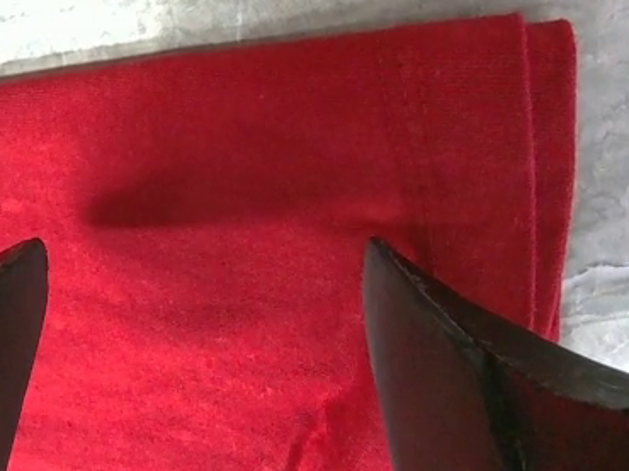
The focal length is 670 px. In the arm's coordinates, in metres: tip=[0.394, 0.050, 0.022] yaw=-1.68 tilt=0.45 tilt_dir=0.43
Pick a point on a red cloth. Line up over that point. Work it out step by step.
Red cloth: pixel (206, 194)
Going straight down, the gripper lands at: (208, 246)
Offset right in the picture ~ 0.000 m
Offset up in the picture ~ 0.013 m
Picture right, in the arm's axes = (cos(yaw), sin(yaw)) = (cos(-1.68), sin(-1.68)) = (-0.109, -0.994)
Picture up, in the arm's axes = (-sin(yaw), cos(yaw)) = (0.994, -0.109)
Move = offset right * picture right + offset up * picture up = 0.000 * (-0.109, -0.994) + 0.013 * (0.994, -0.109) = (0.013, -0.001) m
Goal = tip + move = (0.394, 0.050) + (0.013, -0.001) = (0.407, 0.049) m
Distance to move = sqrt(0.013**2 + (-0.001)**2) = 0.013 m
Lined up already (within 0.02 m)? 0.013 < 0.02, so yes
